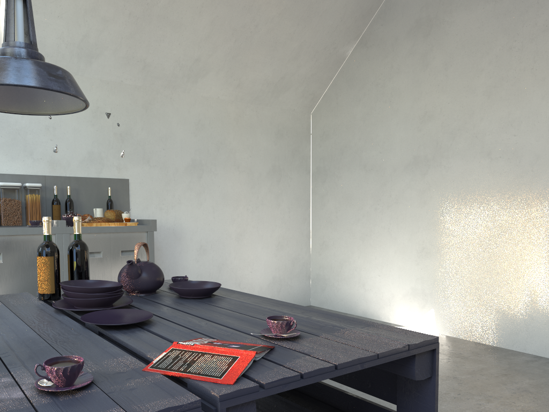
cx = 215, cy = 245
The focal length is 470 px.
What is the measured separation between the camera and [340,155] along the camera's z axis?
5370 mm

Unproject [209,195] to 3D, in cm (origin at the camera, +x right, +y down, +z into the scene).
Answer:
(-7, -53, 495)

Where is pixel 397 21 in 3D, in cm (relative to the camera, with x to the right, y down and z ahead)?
(183, -224, 469)

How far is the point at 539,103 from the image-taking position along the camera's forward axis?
3689 mm

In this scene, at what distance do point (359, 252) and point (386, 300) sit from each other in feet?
1.97

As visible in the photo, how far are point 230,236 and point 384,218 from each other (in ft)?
5.37

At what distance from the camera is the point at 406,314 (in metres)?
4.76

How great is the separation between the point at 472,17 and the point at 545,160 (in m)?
1.41

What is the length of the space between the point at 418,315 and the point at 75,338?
161 inches

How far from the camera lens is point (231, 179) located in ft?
16.7

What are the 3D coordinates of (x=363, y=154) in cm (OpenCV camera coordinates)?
(161, -100, 510)

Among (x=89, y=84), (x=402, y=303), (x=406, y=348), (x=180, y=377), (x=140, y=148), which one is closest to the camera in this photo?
(x=180, y=377)

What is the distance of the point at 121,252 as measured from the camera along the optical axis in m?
3.89

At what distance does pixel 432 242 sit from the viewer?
448 centimetres

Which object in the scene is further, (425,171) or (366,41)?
(366,41)

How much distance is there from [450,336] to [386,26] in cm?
313

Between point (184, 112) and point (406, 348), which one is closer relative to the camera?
point (406, 348)

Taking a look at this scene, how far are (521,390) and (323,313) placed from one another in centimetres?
222

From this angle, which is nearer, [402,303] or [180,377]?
[180,377]

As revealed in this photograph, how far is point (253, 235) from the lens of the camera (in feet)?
17.4

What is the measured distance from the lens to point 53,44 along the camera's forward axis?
12.6 ft

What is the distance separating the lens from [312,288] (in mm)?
5841

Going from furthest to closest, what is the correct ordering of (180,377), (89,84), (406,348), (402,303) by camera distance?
(402,303) > (89,84) > (406,348) > (180,377)
